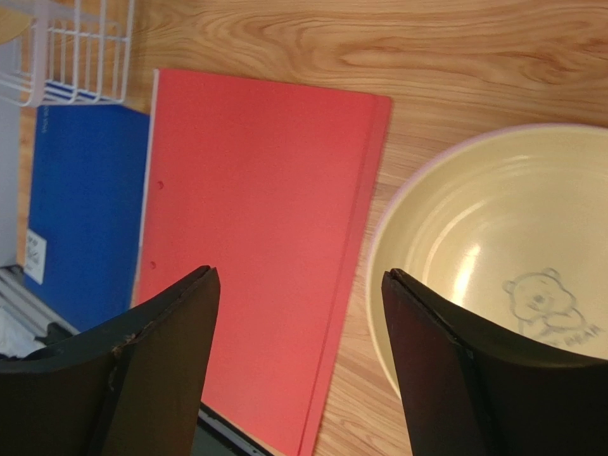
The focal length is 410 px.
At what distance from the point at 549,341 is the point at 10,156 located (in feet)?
2.633

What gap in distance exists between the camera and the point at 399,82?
28.3cm

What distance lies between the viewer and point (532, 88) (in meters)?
0.239

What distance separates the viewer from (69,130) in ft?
1.716

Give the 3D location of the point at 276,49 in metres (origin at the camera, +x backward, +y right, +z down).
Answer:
(-0.338, -0.023, -0.148)

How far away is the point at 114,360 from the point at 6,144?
0.778 m

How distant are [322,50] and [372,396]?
0.892 feet

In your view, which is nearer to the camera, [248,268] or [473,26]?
[473,26]

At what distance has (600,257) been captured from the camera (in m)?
0.225

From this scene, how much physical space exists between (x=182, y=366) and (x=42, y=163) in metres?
0.591

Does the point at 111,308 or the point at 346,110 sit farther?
the point at 111,308

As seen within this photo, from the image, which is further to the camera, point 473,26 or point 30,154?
point 30,154

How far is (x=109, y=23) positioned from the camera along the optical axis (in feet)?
1.527

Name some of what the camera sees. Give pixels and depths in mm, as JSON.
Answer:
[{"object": "cream plate", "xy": [556, 247], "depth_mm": 239}]

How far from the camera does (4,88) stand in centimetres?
65.0

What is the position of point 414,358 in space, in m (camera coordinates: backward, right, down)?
(-0.106, 0.029, 0.034)

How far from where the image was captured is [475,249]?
0.868 ft

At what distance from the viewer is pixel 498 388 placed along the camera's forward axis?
0.200 feet
